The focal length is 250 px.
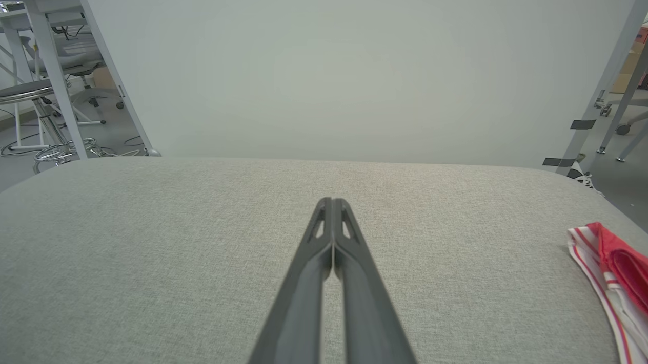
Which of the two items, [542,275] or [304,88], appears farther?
[304,88]

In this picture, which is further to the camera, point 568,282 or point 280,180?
point 280,180

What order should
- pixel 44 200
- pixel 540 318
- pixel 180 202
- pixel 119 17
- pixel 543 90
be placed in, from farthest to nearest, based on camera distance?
pixel 119 17 > pixel 543 90 > pixel 44 200 > pixel 180 202 > pixel 540 318

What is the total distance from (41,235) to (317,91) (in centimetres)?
55.1

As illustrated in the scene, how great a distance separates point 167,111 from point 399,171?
0.710 metres

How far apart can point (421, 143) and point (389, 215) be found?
14.72 inches

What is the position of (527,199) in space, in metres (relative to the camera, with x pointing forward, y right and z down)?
(0.342, 0.282, 0.024)

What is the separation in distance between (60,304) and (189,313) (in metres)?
0.140

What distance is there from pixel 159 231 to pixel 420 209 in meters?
0.331

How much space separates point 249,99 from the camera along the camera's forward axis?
66.4cm

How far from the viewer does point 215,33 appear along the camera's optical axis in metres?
0.589

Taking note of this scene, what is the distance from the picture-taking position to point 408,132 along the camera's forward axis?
2.026 feet

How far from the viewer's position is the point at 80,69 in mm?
2074

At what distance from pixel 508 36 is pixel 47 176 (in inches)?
37.65

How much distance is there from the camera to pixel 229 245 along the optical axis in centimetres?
28.3

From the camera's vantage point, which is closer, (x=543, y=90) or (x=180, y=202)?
(x=180, y=202)

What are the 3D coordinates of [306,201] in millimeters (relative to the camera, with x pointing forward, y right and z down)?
(347, -24, 27)

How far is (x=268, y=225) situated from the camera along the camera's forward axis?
0.309m

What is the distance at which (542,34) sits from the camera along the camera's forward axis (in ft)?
1.493

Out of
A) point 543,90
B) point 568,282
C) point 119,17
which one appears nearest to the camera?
point 568,282

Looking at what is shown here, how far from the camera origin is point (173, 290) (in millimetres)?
240

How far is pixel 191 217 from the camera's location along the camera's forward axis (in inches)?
12.87

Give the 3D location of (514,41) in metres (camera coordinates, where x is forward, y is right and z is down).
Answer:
(0.471, 0.369, -0.272)
